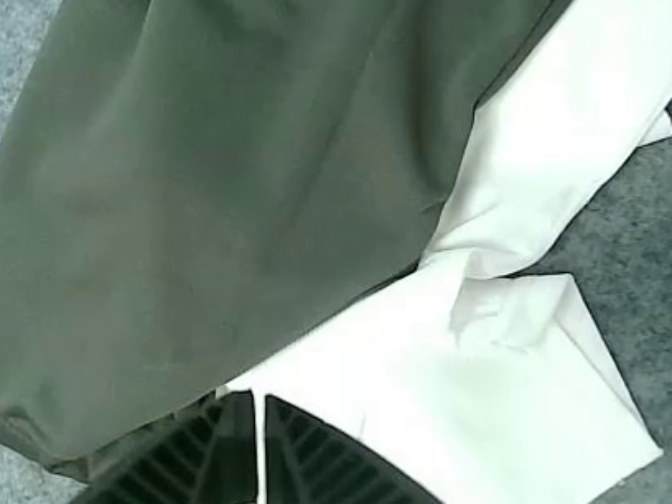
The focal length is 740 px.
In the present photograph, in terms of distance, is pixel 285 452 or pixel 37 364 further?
pixel 37 364

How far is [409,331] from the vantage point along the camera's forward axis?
23.4 centimetres

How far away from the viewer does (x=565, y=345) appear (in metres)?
0.26

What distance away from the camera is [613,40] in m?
0.25

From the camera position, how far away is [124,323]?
0.24 meters

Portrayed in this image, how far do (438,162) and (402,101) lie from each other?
2.2cm

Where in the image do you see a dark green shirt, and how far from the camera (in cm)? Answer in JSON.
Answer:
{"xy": [266, 135], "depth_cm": 23.8}

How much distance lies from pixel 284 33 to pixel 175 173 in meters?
0.06

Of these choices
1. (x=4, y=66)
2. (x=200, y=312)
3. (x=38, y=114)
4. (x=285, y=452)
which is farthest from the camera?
(x=4, y=66)

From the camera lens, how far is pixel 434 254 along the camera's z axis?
242mm

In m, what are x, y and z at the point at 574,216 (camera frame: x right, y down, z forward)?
(0.084, -0.012, 0.271)

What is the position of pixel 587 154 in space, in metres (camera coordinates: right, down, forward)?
(0.083, -0.032, 0.255)

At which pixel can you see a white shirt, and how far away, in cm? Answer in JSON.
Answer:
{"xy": [498, 417], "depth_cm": 25.3}

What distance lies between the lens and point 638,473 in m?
0.26

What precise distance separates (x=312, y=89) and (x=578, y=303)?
11.8 cm

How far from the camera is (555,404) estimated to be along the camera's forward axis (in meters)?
0.26

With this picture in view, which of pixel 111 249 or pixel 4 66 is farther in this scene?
pixel 4 66

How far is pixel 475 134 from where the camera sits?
258mm

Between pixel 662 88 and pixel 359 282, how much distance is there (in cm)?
11.8
